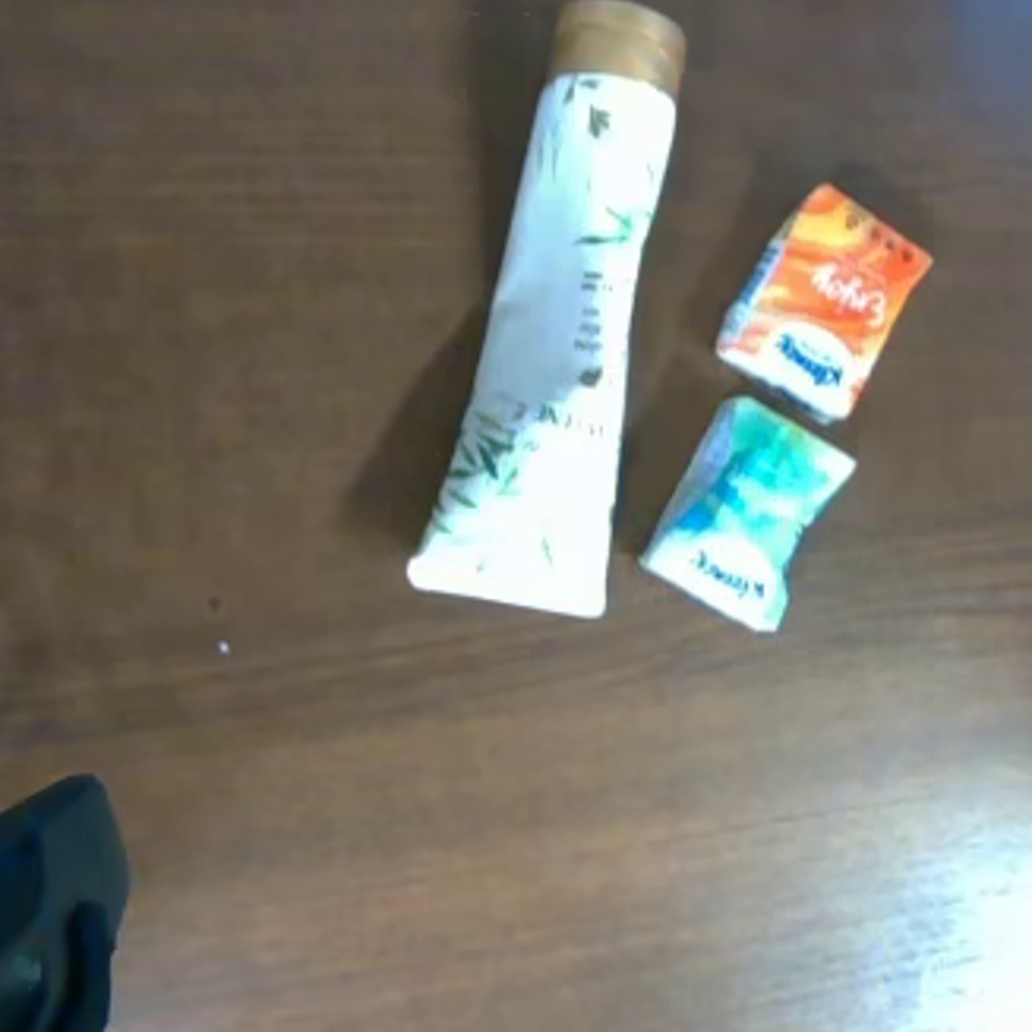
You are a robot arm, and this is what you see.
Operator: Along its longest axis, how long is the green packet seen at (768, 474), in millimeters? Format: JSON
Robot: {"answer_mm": 70}
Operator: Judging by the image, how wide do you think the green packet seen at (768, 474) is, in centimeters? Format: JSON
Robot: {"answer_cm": 4.8}
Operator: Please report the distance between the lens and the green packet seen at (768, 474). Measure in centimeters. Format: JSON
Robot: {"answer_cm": 36.6}
